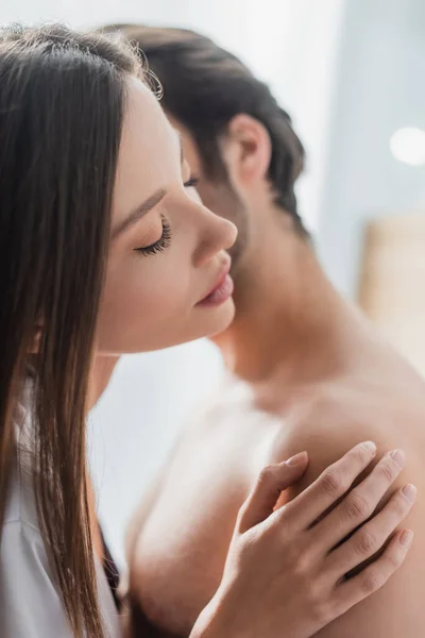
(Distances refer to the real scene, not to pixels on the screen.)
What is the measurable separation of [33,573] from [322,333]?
0.41 m

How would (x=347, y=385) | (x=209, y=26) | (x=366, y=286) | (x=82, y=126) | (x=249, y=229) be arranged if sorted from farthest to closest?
(x=366, y=286) > (x=209, y=26) > (x=249, y=229) > (x=347, y=385) > (x=82, y=126)

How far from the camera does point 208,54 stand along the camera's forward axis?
970 mm

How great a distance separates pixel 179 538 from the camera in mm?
856

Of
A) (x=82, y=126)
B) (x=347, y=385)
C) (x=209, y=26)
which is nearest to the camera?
(x=82, y=126)

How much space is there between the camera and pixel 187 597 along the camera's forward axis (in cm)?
83

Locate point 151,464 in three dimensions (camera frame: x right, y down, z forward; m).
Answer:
(-0.10, 0.24, 1.31)

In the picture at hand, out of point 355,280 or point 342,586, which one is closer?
point 342,586

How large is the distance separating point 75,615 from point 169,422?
658 millimetres

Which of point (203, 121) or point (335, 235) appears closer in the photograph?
point (203, 121)

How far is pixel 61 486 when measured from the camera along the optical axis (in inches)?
28.3

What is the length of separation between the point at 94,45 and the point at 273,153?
1.08 feet

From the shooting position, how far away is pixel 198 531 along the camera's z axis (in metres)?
0.83

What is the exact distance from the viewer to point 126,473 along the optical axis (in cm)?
132

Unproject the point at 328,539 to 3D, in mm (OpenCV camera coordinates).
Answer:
(97, 183, 664)

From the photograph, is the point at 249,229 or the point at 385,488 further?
the point at 249,229

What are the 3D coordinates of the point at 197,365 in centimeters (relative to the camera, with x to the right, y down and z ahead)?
(-3, 8, 141)

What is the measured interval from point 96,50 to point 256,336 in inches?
16.2

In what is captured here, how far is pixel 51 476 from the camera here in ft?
2.36

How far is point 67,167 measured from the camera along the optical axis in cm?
65

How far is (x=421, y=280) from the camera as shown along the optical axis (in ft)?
5.28

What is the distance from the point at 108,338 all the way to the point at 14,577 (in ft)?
0.75

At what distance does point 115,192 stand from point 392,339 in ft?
3.60
